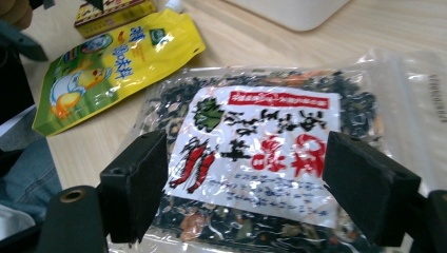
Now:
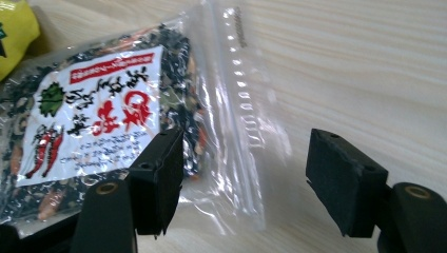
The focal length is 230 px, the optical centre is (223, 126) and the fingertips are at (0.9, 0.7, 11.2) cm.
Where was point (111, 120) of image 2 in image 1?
[276, 158]
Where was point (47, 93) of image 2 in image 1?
[203, 106]
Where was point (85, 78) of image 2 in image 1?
[247, 103]
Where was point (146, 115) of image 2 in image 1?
[321, 166]
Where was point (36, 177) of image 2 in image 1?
[180, 190]
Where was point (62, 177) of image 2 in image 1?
[210, 201]
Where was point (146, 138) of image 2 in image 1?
[321, 194]
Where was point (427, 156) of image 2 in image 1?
out of view
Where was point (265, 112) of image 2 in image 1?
out of view
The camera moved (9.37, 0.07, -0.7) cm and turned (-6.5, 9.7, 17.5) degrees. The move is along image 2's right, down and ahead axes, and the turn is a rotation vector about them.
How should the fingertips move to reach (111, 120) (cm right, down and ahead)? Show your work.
Match in image 1: (276, 158)
Lens distortion: small
Without the rotation = (276, 158) rotated by (6.5, -9.7, -17.5) degrees = (240, 121)
Parallax in x = 240 - 111 = 129 px
Pixels from centre = 240 - 223 = 17 px
Depth = (focal length * move right - pixels from centre * move ahead) / parallax = (230 * 9.37 - 17 * (-0.7)) / 129 = (2155.1 - (-11.9)) / 129 = 2167 / 129 = 16.8 cm
Right of the camera = (x - centre x) * depth / focal length = (111 - 223) * 16.8 / 230 = -8.2 cm
Down from the camera = (y - centre y) * depth / focal length = (120 - 126) * 16.8 / 230 = -0.4 cm
Offset = (right, down, depth) - fingertips = (-8.2, -0.4, 16.8) - (0.9, 0.7, 11.2) = (-9.1, -1.1, 5.6) cm
Between the fingers? no
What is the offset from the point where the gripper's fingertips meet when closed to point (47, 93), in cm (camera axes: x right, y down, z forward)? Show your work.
Match in image 1: (203, 106)
Lens distortion: small
Without the rotation = (203, 106) rotated by (6.5, -9.7, -17.5) degrees = (153, 92)
Parallax in x = 153 - 47 = 106 px
Pixels from centre = 153 - 223 = -70 px
Depth = (focal length * move right - pixels from centre * move ahead) / parallax = (230 * 9.37 - (-70) * (-0.7)) / 106 = (2155.1 - 49) / 106 = 2106.1 / 106 = 19.9 cm
Right of the camera = (x - centre x) * depth / focal length = (47 - 223) * 19.9 / 230 = -15.2 cm
Down from the camera = (y - centre y) * depth / focal length = (93 - 126) * 19.9 / 230 = -2.9 cm
Offset = (right, down, depth) - fingertips = (-15.2, -2.9, 19.9) - (0.9, 0.7, 11.2) = (-16.1, -3.6, 8.7) cm
Between the fingers? no
